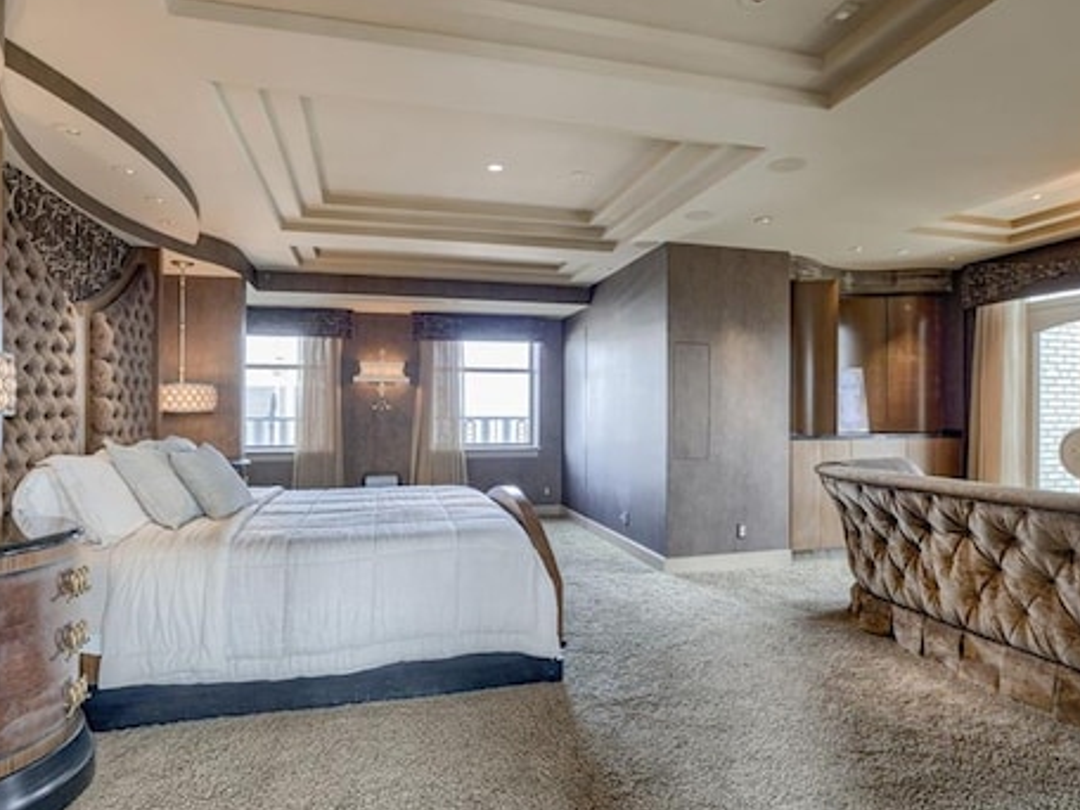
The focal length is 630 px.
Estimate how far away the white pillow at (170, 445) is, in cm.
374.8
